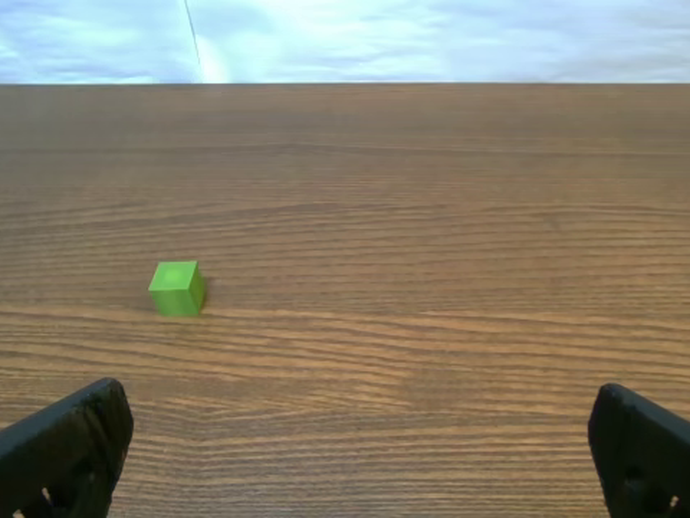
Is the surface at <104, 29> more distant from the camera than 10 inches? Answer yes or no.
Yes
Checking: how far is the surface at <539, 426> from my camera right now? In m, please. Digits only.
0.252
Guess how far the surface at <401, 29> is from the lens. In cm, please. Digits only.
56.2
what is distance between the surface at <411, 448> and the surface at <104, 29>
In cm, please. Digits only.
60.8
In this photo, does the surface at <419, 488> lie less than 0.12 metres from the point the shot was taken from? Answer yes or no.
No
